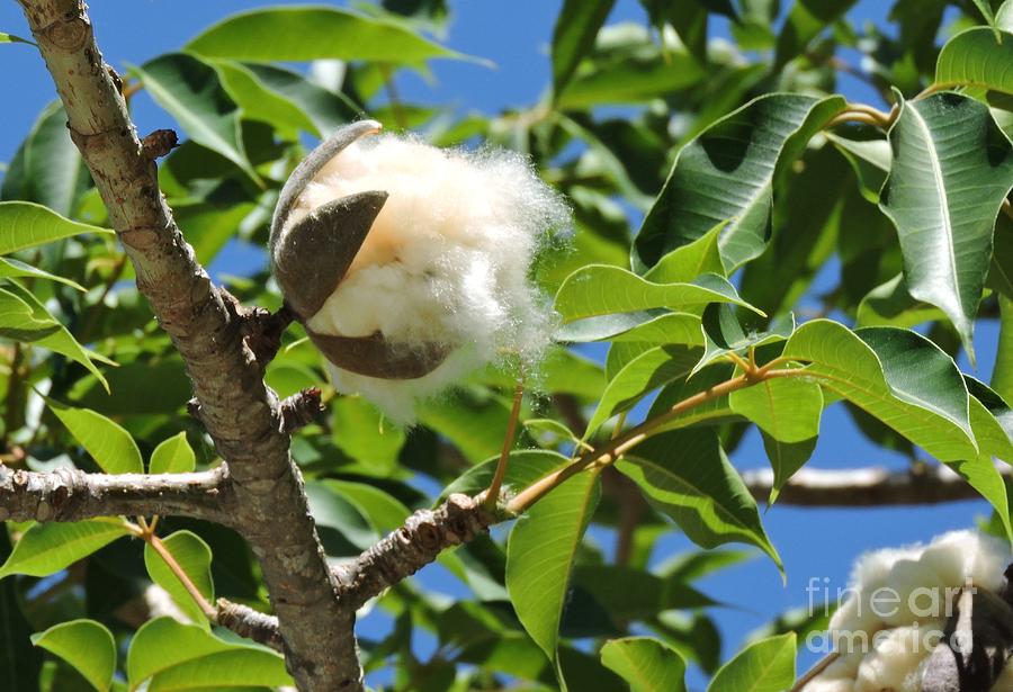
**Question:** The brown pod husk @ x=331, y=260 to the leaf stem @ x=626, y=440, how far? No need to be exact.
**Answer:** About 16 cm.

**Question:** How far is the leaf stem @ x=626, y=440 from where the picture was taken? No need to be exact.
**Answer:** About 77 cm.

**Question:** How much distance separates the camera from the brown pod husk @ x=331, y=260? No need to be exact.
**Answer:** About 67 cm.

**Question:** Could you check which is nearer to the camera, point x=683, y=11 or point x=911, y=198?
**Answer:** Point x=911, y=198.

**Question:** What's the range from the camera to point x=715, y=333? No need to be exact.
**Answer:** About 70 cm.

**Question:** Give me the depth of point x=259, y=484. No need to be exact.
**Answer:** About 71 cm.

